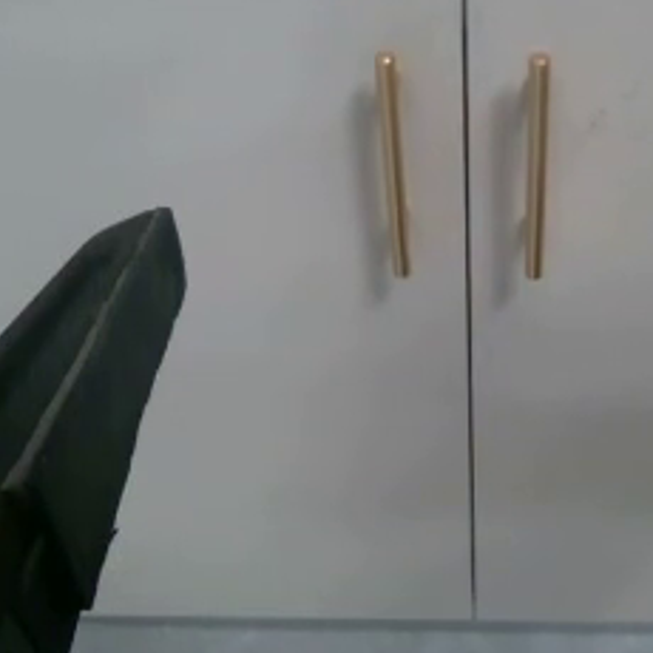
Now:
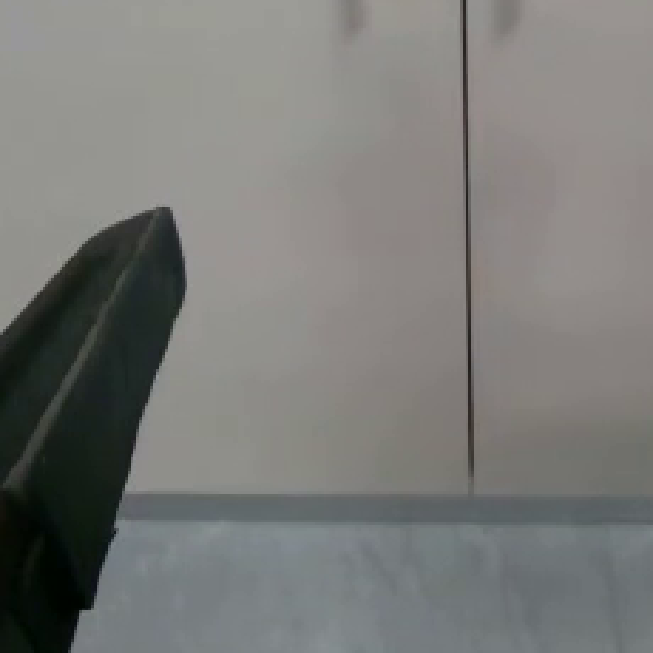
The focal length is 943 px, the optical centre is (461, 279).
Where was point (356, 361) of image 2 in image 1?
[376, 521]
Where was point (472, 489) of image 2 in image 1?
[473, 614]
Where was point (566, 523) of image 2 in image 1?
[556, 632]
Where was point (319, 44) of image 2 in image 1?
[351, 307]
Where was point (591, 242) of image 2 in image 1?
[573, 440]
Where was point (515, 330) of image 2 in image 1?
[510, 500]
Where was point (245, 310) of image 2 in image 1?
[284, 484]
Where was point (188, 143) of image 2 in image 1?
[242, 370]
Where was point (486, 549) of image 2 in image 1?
out of view
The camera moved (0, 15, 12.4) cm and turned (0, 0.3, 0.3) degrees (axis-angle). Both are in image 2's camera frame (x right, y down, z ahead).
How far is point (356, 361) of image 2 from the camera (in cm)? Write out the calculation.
Same point in image 1: (376, 521)
Lens distortion: small
With the camera's turn undone = (376, 521) rotated by (0, -0.3, -0.3) degrees = (372, 522)
Disparity in y = 522 − 361 = 161 px
Pixels from centre = 522 − 279 = 243 px
Depth = (focal length × move down − pixels from centre × move ahead) ÷ disparity = (943 × 15 − 243 × 12.4) ÷ 161 = (14145 − 3013.2) ÷ 161 = 11131.8 ÷ 161 = 69.1 cm
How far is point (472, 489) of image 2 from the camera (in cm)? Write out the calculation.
Same point in image 1: (473, 614)
Lens distortion: small
With the camera's turn undone = (473, 614) rotated by (0, -0.3, -0.3) degrees = (470, 614)
Disparity in y = 614 − 489 = 125 px
Pixels from centre = 614 − 279 = 335 px
Depth = (focal length × move down − pixels from centre × move ahead) ÷ disparity = (943 × 15 − 335 × 12.4) ÷ 125 = (14145 − 4154) ÷ 125 = 9991 ÷ 125 = 79.9 cm
